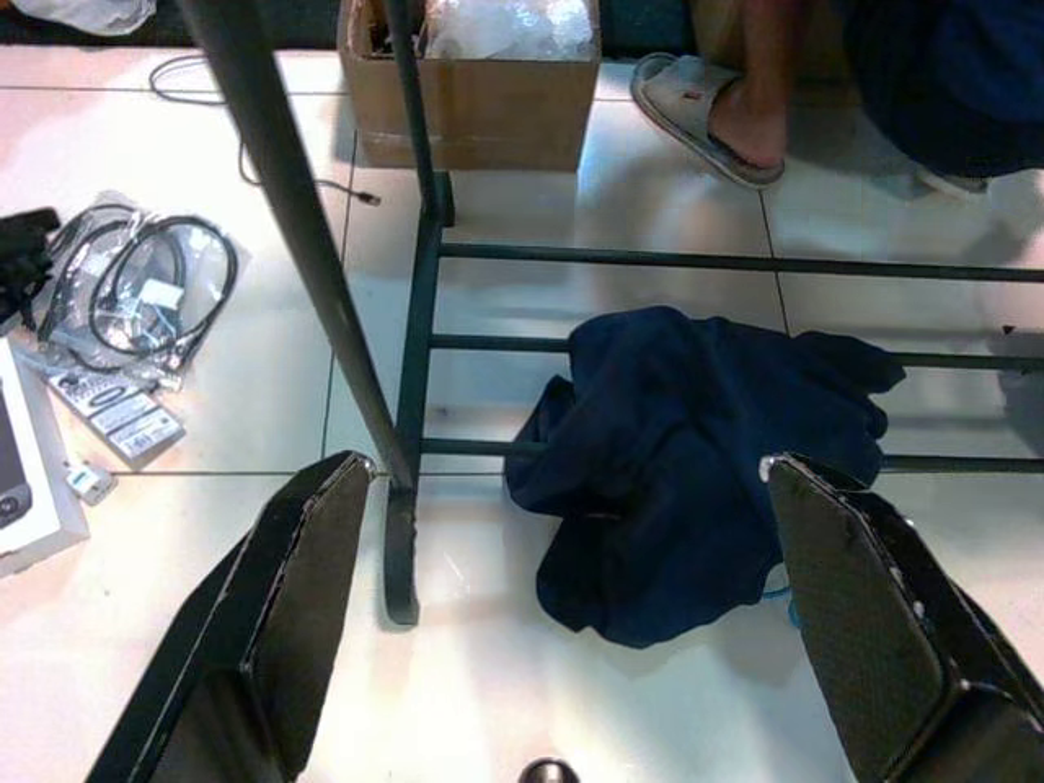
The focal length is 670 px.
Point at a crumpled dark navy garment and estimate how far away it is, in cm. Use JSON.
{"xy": [685, 459], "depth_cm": 64.6}
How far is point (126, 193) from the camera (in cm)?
87.3
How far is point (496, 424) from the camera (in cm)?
78.4
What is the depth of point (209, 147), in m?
0.91
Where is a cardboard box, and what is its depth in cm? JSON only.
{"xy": [475, 90], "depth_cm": 78.9}
